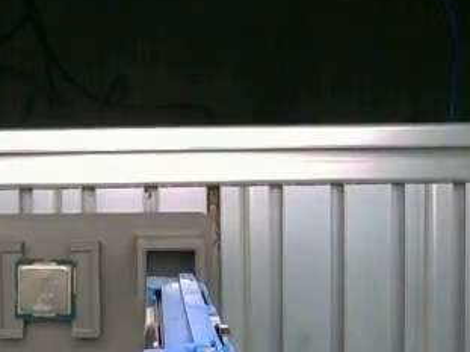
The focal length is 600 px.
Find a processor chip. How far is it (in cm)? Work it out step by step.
Position in the image: (46, 281)
Edge pixels: (46, 260), (46, 318)
Span in pixels = 318 - 260 = 58 px
Real span ≈ 3.5 cm
Distance from the camera = focal length × real span / span in pixels = 600 × 3.5 / 58 = 36.2 cm
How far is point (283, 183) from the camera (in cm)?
38.3
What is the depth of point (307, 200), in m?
0.384
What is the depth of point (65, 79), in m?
1.207
